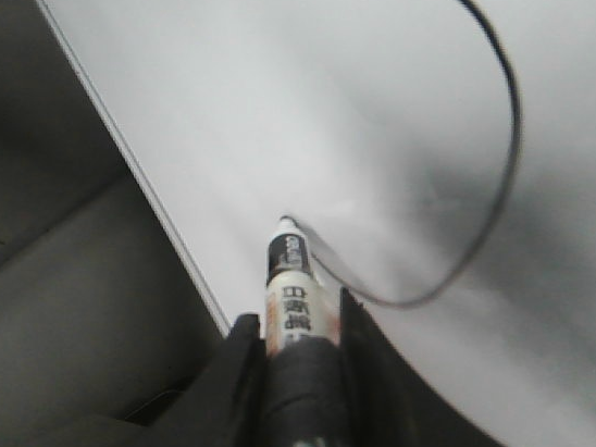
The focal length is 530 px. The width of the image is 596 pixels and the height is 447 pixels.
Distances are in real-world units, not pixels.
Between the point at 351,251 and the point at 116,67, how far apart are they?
0.23m

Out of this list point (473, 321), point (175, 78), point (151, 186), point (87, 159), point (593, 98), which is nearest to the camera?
point (593, 98)

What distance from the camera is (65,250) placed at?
1.17m

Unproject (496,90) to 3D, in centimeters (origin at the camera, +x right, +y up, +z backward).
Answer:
(4.3, 2.9, -11.6)

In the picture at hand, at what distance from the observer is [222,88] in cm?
22.5

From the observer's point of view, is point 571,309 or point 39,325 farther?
point 39,325

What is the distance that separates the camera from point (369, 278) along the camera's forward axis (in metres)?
0.19

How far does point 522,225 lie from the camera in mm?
125

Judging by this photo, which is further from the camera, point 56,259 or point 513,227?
point 56,259

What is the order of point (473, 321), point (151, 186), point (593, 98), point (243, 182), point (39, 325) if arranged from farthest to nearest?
point (39, 325) → point (151, 186) → point (243, 182) → point (473, 321) → point (593, 98)

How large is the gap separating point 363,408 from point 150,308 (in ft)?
3.60

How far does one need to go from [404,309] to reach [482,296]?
3.7 cm

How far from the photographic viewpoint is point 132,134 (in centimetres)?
37.6

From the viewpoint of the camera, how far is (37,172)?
0.98 m

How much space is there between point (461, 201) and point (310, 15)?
0.07 meters

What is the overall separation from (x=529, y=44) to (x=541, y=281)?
5.4 cm

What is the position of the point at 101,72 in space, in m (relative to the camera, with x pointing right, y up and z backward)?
(-0.141, 0.108, -0.382)

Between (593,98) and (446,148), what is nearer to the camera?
(593,98)

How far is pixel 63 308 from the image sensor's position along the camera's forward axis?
1145 mm

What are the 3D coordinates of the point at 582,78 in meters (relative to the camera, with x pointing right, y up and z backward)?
(0.053, 0.027, -0.100)

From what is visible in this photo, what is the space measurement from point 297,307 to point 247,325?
1.2 cm

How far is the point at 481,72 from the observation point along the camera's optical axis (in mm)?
117

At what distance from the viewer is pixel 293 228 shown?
0.598 feet
